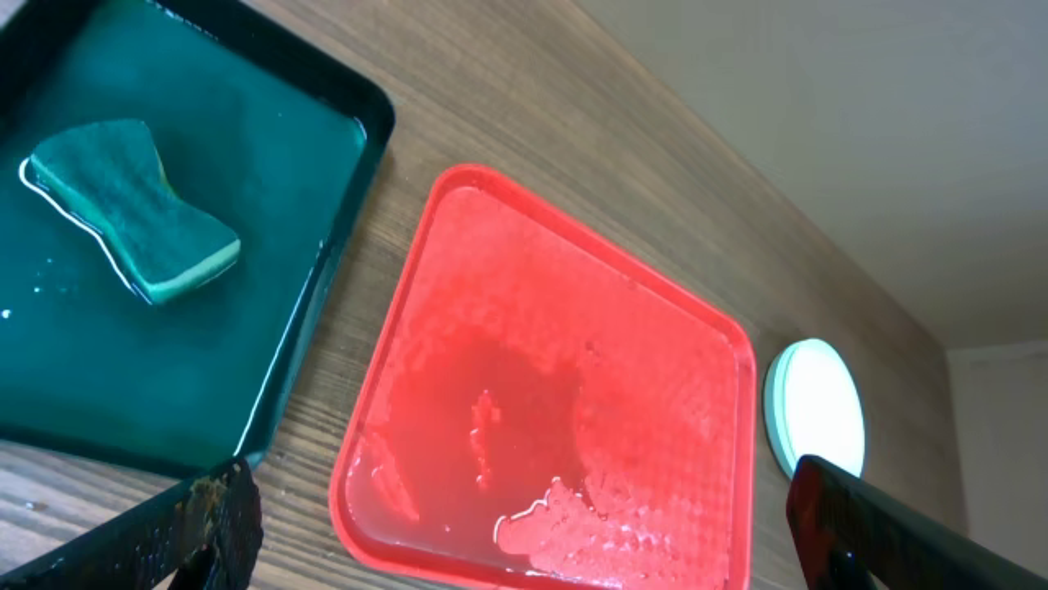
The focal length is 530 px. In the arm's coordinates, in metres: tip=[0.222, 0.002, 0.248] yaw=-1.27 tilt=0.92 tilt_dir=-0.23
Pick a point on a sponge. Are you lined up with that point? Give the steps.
Sponge: pixel (172, 245)
Where the gripper would land if lowered straight down: (267, 466)
Gap right in the picture ≈ -0.068 m
Gap up in the picture ≈ 0.113 m
Picture right, in the arm's axes = (cos(yaw), sin(yaw)) = (cos(-1.27), sin(-1.27)) = (0.296, -0.955)
Picture up, in the arm's axes = (-sin(yaw), cos(yaw)) = (0.955, 0.296)
Move = gap right × picture right + gap up × picture up = -0.068 × (0.296, -0.955) + 0.113 × (0.955, 0.296) = (0.088, 0.098) m
New position = tip + move = (0.222, 0.002) + (0.088, 0.098) = (0.310, 0.100) m
Distance to move = √(0.088² + 0.098²) = 0.132 m
Lined up (within 0.02 m)? 0.132 ≥ 0.02, so no
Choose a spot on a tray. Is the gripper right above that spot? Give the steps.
Tray: pixel (544, 467)
Where the gripper would land if lowered straight down: (267, 466)
Gap right in the picture ≈ 0.198 m
Gap up in the picture ≈ 0.001 m
Picture right, in the arm's axes = (cos(yaw), sin(yaw)) = (cos(-1.27), sin(-1.27)) = (0.296, -0.955)
Picture up, in the arm's axes = (-sin(yaw), cos(yaw)) = (0.955, 0.296)
Move = gap right × picture right + gap up × picture up = 0.198 × (0.296, -0.955) + 0.001 × (0.955, 0.296) = (0.060, -0.189) m
New position = tip + move = (0.222, 0.002) + (0.060, -0.189) = (0.282, -0.187) m
Distance to move = √(0.060² + (-0.189)²) = 0.198 m
Lined up (within 0.02 m)? 0.198 ≥ 0.02, so no
